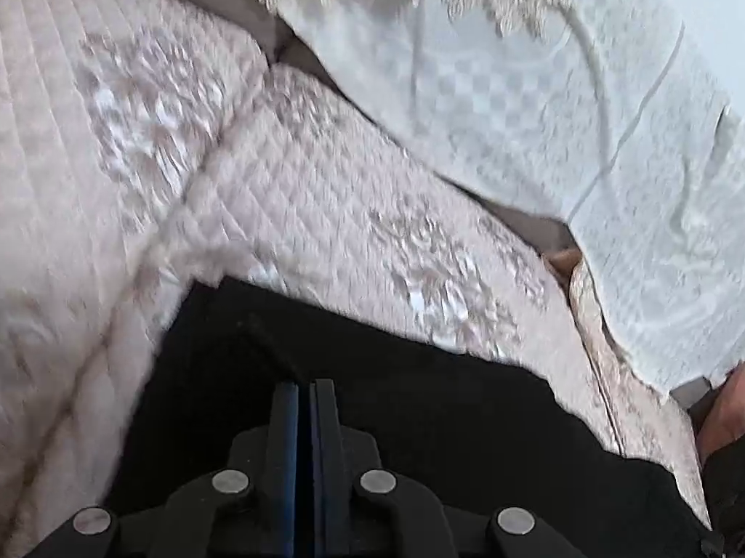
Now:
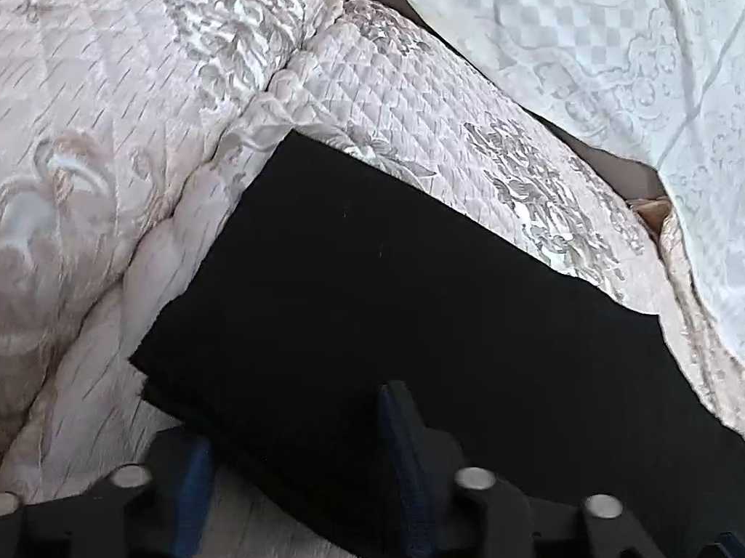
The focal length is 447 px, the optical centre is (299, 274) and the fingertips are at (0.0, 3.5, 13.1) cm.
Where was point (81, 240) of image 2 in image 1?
[37, 384]
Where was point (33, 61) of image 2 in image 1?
out of view
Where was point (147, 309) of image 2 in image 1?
[96, 435]
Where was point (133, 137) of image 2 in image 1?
[67, 285]
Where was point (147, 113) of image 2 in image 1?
[77, 257]
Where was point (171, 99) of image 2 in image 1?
[97, 234]
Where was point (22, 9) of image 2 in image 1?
out of view
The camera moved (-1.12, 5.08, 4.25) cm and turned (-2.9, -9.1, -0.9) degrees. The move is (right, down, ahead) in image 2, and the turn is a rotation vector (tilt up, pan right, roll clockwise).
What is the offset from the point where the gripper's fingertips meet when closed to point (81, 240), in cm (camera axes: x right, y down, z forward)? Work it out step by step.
Same point in image 1: (37, 384)
Lens distortion: too large to triangulate
Depth ≈ 14.7 cm
Right of the camera ≈ -7.8 cm
Down from the camera ≈ -1.2 cm
From the fingertips = (right, down, depth) - fingertips = (-7.8, -1.2, 14.7) - (0.0, 3.5, 13.1) = (-7.8, -4.7, 1.6) cm
Between the fingers? no
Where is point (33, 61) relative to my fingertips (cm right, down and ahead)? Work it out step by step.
Same point in image 1: out of view, so can't triangulate
Depth ≈ 15.4 cm
Right of the camera ≈ -11.7 cm
Down from the camera ≈ -9.4 cm
From the fingertips = (right, down, depth) - fingertips = (-11.7, -9.4, 15.4) - (0.0, 3.5, 13.1) = (-11.7, -12.9, 2.3) cm
Between the fingers? no
